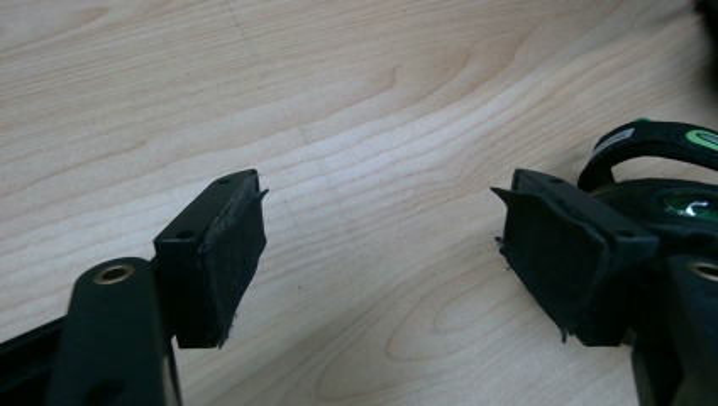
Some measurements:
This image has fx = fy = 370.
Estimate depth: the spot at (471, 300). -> 0.151 meters
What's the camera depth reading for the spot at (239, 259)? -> 0.088 meters
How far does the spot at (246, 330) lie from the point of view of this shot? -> 0.136 meters
